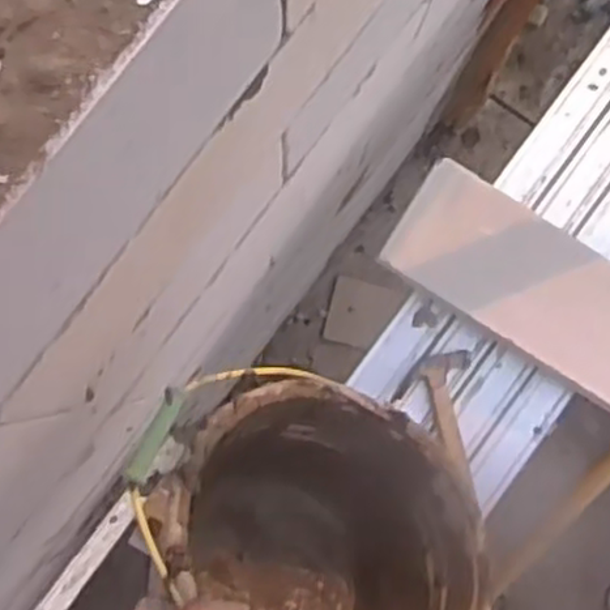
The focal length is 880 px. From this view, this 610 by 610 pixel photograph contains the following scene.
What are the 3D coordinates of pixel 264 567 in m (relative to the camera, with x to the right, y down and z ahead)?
(-0.038, 0.252, 0.853)

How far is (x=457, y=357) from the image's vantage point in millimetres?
1398

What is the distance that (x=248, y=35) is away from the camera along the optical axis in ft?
1.676

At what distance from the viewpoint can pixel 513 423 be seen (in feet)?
4.609

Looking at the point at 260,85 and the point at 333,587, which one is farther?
the point at 333,587

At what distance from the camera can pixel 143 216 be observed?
1.811 ft

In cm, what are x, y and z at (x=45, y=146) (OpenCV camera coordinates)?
(-10.6, -6.5, 36.9)

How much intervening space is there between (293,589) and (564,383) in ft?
2.319

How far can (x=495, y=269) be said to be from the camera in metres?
1.365

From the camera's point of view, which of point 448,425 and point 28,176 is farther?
point 448,425

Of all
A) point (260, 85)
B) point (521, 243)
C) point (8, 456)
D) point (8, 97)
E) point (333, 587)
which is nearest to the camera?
point (8, 97)

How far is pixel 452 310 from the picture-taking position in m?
1.431

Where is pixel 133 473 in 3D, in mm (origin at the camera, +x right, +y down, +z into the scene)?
(-124, 123, 656)

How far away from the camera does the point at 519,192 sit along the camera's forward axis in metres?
1.450

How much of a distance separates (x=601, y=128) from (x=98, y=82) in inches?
49.35

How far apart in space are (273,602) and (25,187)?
0.585 meters

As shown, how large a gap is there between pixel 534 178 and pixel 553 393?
1.173ft

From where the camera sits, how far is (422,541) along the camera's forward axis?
800mm

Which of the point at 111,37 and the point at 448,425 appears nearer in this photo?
the point at 111,37

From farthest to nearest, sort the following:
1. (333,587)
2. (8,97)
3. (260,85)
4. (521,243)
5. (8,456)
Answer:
(521,243) → (333,587) → (8,456) → (260,85) → (8,97)

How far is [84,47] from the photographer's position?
0.371 metres

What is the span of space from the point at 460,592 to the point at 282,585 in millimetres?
179

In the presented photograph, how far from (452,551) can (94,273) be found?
421 mm
